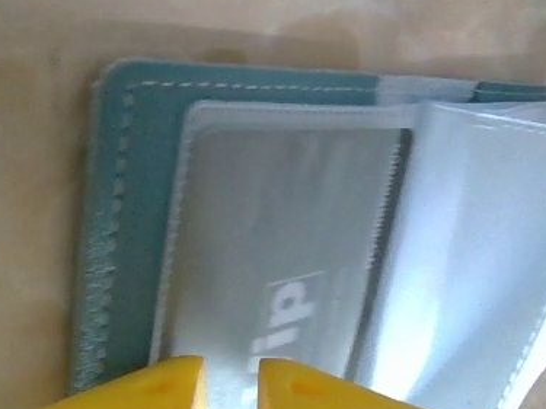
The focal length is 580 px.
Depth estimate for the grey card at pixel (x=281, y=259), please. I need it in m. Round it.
0.10 m
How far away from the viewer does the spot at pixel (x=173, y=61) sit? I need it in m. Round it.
0.08 m
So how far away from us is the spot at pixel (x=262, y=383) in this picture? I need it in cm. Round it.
9 cm
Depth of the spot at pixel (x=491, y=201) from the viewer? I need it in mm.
144 mm
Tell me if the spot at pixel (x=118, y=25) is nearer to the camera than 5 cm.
no
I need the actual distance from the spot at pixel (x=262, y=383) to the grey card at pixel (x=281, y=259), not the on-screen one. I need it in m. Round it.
0.02 m
